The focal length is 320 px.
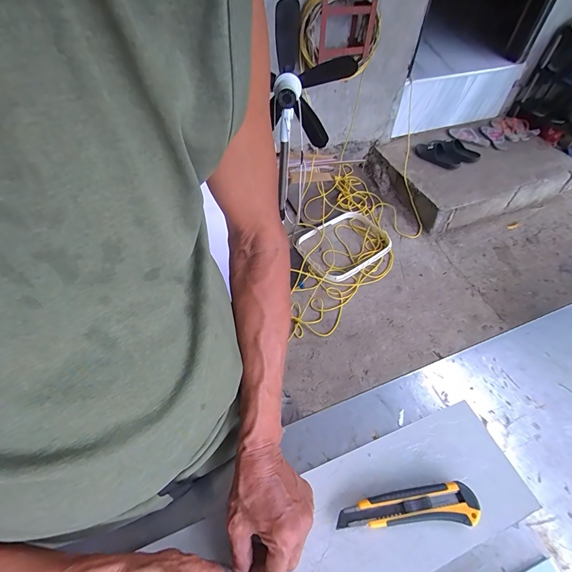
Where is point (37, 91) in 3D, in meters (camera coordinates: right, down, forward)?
(-0.104, -0.081, 0.135)

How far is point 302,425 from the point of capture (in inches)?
17.25

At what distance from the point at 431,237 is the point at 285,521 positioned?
66.42 inches

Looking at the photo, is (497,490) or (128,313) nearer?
(128,313)

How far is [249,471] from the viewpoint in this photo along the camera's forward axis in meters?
0.331

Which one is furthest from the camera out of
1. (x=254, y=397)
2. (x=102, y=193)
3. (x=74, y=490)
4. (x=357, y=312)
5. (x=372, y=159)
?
(x=372, y=159)

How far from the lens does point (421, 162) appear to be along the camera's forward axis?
181.2 cm

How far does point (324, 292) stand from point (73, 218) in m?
1.355

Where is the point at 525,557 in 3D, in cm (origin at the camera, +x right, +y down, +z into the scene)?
(27.0, 30.7, 36.4)

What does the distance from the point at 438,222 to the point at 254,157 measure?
63.86 inches

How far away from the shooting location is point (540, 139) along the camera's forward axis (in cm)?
200.7

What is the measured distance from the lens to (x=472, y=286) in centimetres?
156.3

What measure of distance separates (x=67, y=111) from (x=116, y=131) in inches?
0.85

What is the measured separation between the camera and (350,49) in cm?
140.5

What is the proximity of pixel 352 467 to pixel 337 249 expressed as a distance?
1.321m

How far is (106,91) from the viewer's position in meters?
0.154

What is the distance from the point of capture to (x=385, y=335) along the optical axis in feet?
4.596

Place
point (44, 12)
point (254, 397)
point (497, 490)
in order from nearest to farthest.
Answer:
point (44, 12)
point (254, 397)
point (497, 490)

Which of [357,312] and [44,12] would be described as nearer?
[44,12]

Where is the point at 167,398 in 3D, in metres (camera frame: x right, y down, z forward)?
(-0.091, 0.087, 0.248)

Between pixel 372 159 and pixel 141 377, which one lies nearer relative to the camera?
pixel 141 377

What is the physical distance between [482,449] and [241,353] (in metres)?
0.345

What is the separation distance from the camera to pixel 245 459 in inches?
13.25
